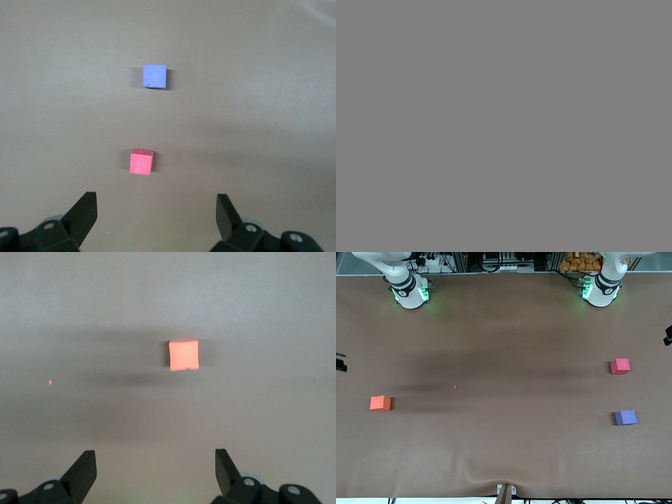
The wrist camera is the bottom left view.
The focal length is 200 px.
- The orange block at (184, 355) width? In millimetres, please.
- 61 mm
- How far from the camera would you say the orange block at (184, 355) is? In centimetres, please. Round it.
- 44 cm
